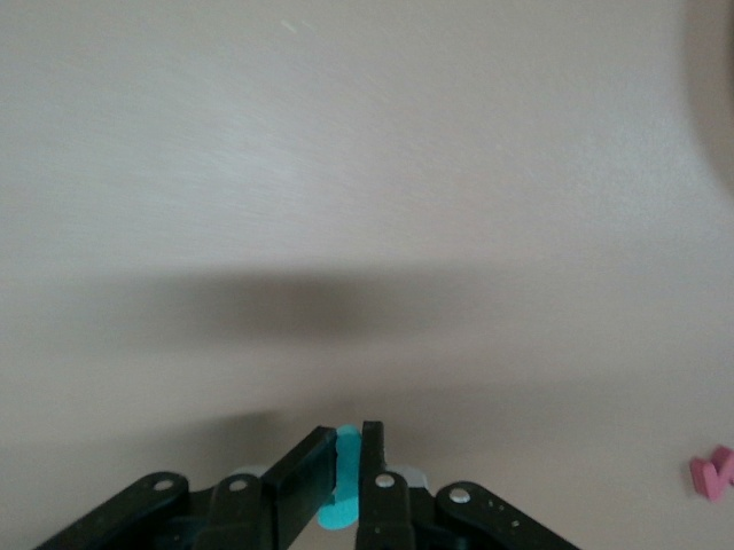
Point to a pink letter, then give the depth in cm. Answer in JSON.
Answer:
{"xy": [713, 472], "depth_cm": 23.2}

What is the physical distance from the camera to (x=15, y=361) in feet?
0.545

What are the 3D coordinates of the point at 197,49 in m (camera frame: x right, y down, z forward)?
(-0.066, -0.088, 0.169)

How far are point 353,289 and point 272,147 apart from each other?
2.63 inches

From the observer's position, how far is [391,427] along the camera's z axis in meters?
0.200

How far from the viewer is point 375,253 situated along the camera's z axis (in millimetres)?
191

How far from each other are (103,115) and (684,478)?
1.070 feet

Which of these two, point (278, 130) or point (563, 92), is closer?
point (278, 130)

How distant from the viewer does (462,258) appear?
0.199 meters

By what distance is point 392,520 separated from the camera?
0.095 m

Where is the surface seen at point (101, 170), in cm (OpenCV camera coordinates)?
(-10.1, -4.1, 16.6)

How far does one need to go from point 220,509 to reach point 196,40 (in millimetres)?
162

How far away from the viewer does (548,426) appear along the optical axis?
217mm

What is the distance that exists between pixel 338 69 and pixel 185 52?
59 mm

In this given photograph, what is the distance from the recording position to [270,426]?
0.188 metres

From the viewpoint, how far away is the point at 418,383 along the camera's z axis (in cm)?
20.0

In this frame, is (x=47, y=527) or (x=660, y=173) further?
(x=660, y=173)

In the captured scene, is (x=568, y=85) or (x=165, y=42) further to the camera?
(x=568, y=85)
